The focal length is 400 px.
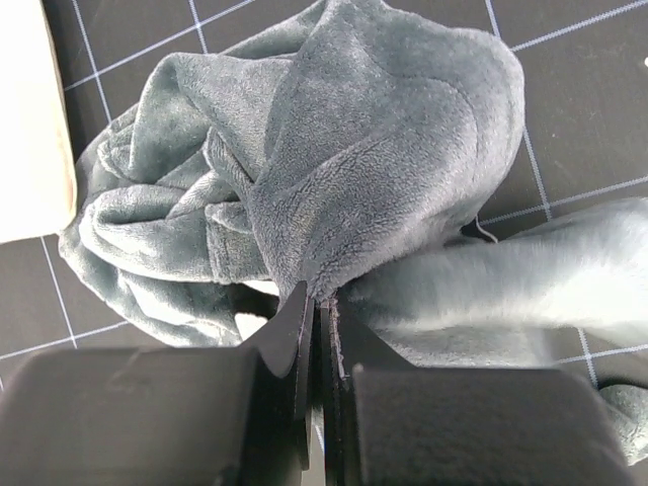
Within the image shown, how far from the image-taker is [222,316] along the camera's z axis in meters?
0.295

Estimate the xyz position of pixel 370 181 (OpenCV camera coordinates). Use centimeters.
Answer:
(1.5, -2.1, 13.6)

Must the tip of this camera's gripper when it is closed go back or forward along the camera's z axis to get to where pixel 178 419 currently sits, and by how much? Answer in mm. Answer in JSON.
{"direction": "back", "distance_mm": 118}

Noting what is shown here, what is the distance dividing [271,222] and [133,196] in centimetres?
17.0

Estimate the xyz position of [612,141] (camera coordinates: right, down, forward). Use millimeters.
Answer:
(188, -67, 258)

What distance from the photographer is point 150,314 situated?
0.307 metres

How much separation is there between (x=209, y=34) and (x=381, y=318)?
0.284 m

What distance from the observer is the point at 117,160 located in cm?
28.8

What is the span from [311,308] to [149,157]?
0.212m

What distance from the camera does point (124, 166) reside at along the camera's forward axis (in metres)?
0.288

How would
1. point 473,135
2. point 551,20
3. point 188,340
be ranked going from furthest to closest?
point 188,340 > point 551,20 > point 473,135

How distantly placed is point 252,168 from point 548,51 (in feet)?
0.698

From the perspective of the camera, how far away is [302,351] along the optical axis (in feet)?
0.290

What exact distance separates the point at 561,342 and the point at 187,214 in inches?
10.57

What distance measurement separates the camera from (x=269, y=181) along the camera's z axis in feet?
0.485

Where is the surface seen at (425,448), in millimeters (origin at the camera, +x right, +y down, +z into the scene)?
(8, 16, 30)

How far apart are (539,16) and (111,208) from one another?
314 millimetres

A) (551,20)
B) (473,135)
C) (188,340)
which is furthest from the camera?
(188,340)

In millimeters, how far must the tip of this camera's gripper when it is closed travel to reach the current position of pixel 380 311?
25

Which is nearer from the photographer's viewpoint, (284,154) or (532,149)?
(284,154)

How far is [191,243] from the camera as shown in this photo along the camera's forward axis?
0.255 meters

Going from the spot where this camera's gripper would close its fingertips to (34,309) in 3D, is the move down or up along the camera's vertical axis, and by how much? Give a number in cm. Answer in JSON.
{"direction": "down", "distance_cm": 4.7}

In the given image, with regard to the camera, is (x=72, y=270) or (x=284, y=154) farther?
(x=72, y=270)

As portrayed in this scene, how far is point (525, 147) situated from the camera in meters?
0.270

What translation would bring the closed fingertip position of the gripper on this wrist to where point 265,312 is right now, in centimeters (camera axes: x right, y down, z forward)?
(-4.2, 3.4, 14.7)

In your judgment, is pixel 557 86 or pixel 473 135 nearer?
pixel 473 135

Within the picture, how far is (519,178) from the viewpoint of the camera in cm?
27.3
